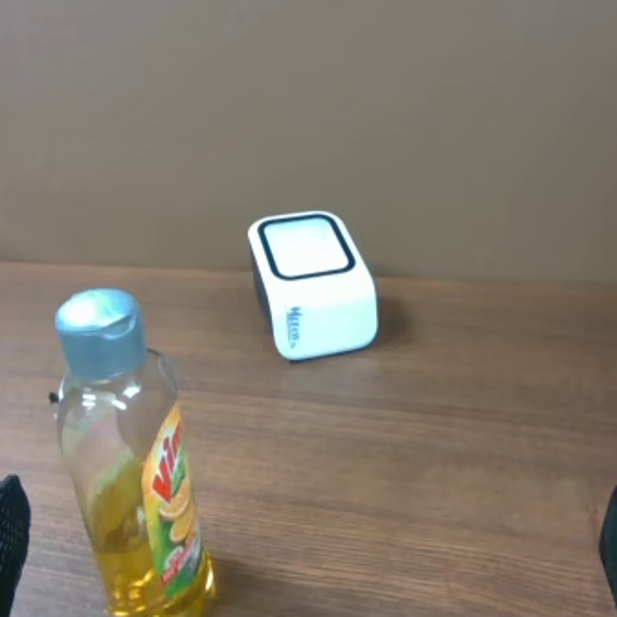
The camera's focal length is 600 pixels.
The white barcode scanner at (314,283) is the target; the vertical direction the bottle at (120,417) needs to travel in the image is up.
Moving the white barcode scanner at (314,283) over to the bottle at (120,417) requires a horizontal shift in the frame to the left.
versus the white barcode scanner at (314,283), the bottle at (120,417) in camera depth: closer
